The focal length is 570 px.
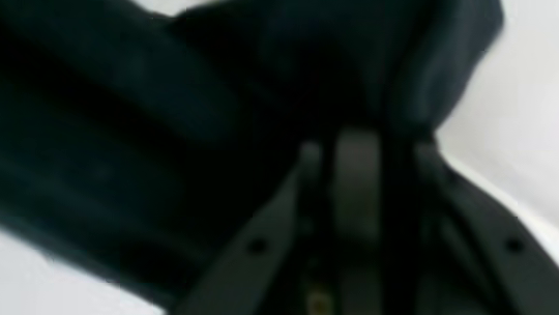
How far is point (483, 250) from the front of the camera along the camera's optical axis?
0.077 meters

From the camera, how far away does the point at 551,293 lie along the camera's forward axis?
67mm

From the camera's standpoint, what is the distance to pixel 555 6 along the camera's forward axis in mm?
437

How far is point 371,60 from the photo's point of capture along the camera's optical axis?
117 millimetres

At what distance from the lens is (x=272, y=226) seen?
0.091 meters

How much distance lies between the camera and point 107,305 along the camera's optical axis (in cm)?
44.7

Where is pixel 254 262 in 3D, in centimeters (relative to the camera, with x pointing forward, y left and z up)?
(8.2, 0.3, -1.5)

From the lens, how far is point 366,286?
0.099 metres

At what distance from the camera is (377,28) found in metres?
0.118

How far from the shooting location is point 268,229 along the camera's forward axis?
0.089m
